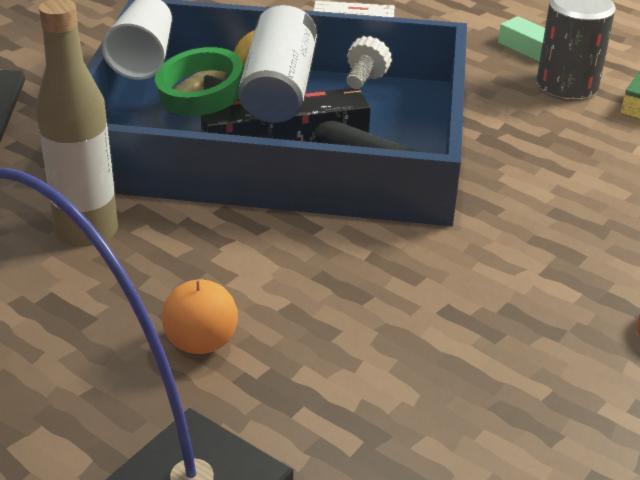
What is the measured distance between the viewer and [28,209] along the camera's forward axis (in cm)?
106.1

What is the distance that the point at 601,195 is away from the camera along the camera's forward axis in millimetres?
1106

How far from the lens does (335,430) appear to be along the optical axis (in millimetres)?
839

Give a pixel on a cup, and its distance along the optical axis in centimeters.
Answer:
(136, 43), 120.4 centimeters

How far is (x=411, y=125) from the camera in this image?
1.20 meters

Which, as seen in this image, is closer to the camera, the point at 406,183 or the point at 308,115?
the point at 406,183

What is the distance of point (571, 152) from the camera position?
1171mm

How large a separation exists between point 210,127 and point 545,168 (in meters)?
0.36

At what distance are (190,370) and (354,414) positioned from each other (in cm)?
14.2

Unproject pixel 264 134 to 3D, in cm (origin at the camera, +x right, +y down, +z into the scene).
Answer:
(-5.9, -11.2, 114.4)

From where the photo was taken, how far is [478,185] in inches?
43.90

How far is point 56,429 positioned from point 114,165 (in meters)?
0.32

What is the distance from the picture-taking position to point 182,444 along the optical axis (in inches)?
28.49

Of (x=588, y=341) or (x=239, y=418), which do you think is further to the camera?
(x=588, y=341)

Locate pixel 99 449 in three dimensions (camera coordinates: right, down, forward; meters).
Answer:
(-0.168, 0.159, 0.817)

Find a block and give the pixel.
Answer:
[522, 37]

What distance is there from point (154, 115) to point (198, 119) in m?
0.05

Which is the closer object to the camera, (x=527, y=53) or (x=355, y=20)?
(x=355, y=20)

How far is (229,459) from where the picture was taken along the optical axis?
756mm
